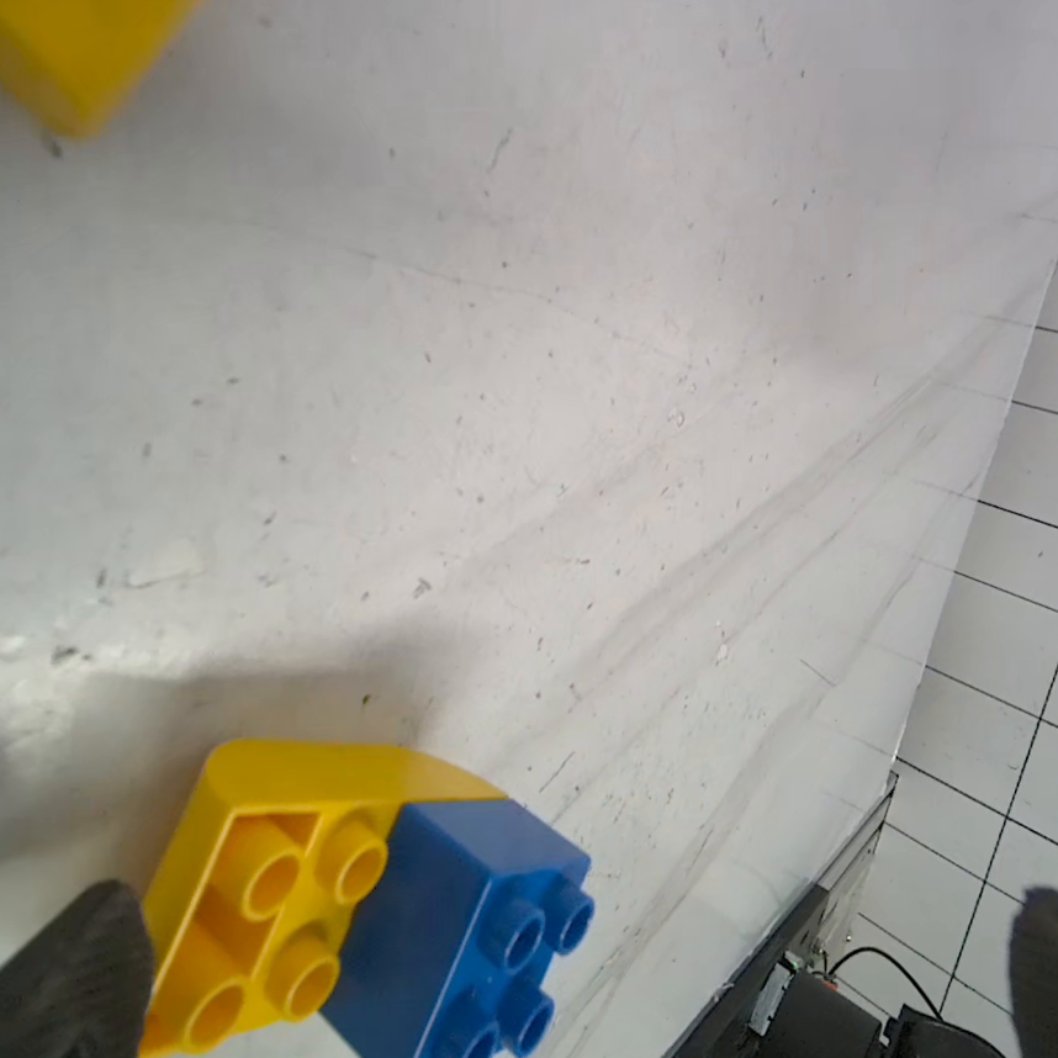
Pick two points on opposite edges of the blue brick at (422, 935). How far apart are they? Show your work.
True span ≈ 3.3 cm
Opposite edges: (356, 909), (542, 982)
Span in pixels = √((542 − 356)² + (982 − 909)²) = 200 px
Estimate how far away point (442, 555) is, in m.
0.148
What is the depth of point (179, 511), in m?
0.105
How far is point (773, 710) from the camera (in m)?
0.362
